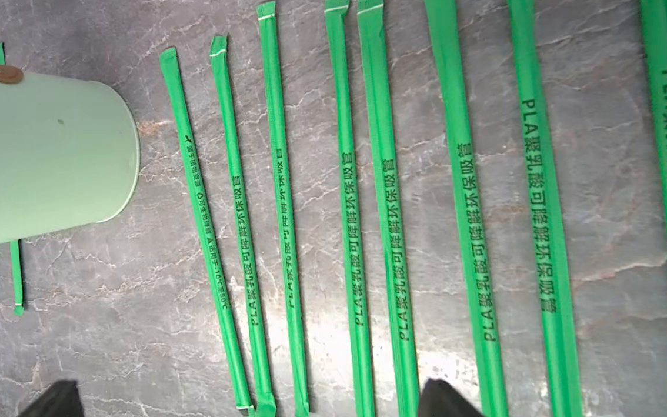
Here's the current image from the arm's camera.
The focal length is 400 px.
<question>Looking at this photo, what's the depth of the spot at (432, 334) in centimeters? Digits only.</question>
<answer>22.8</answer>
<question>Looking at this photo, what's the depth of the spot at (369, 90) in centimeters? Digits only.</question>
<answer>21.6</answer>
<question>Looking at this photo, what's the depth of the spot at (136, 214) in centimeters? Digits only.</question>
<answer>27.5</answer>
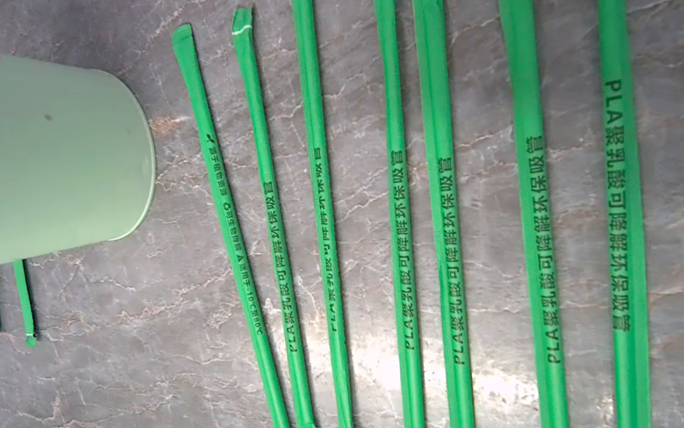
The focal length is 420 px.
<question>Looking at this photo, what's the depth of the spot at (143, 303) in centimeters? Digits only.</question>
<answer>28.1</answer>
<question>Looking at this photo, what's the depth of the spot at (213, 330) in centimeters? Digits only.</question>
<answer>26.0</answer>
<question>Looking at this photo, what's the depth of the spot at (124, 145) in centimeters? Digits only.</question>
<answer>24.1</answer>
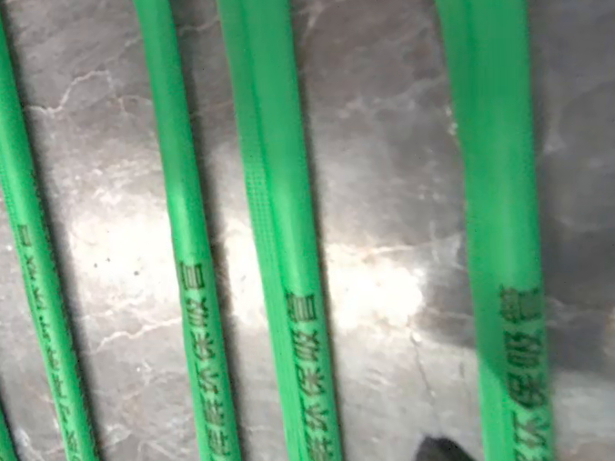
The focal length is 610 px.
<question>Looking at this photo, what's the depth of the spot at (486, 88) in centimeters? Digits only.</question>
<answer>10.1</answer>
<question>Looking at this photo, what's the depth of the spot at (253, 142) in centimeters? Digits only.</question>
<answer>11.3</answer>
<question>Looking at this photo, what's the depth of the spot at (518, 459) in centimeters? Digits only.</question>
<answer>12.8</answer>
